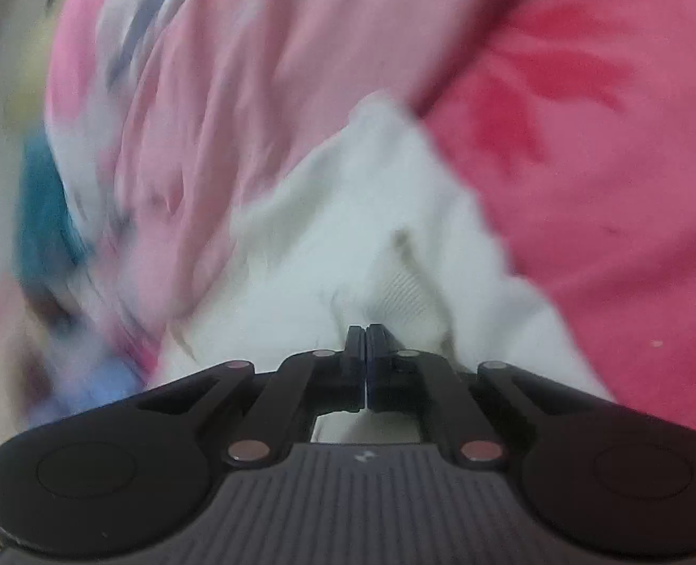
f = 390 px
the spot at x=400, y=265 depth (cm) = 14
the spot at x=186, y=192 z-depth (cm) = 29
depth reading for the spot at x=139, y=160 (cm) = 38
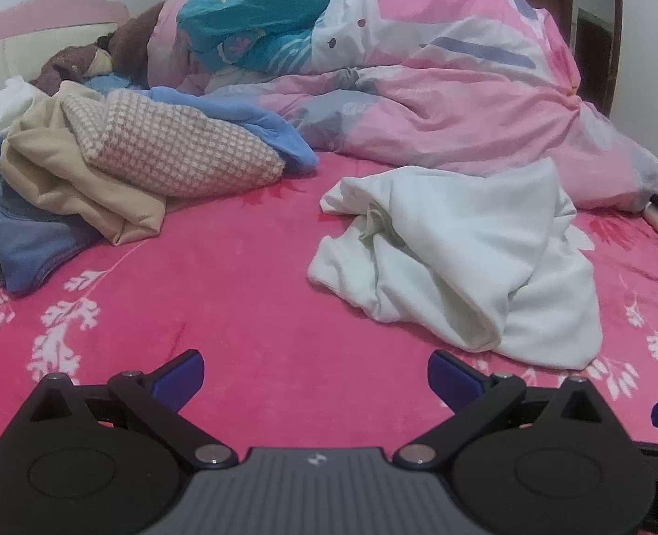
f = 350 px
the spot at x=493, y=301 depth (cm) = 19
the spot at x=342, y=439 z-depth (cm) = 17
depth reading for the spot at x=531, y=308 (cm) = 20
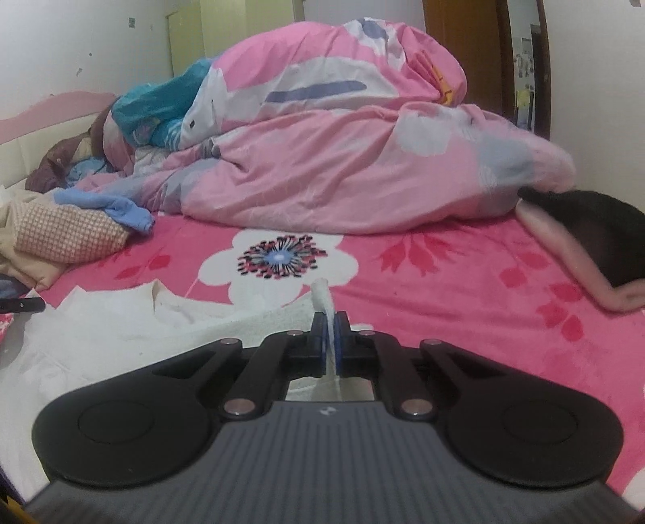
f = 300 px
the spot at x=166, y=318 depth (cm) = 33
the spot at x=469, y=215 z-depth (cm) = 47
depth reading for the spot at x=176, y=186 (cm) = 66
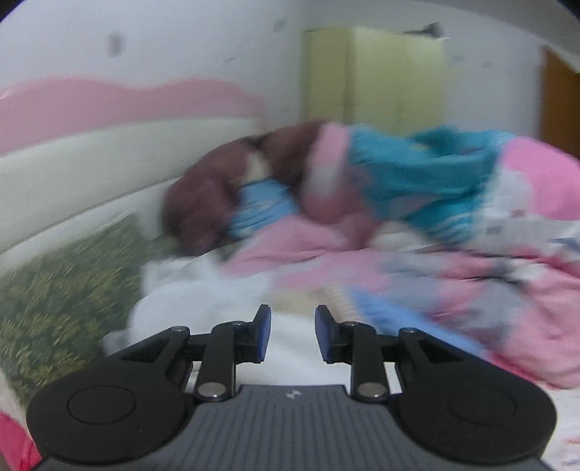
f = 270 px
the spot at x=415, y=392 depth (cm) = 6
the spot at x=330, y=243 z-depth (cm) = 76
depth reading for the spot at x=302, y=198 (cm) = 90
